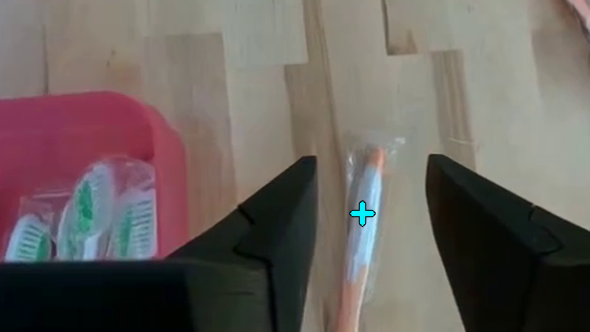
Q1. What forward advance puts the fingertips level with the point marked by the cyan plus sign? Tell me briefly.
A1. Around 0.083 m to go.

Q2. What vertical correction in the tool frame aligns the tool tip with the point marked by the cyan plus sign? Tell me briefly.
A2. The point marked by the cyan plus sign is 0.070 m down.

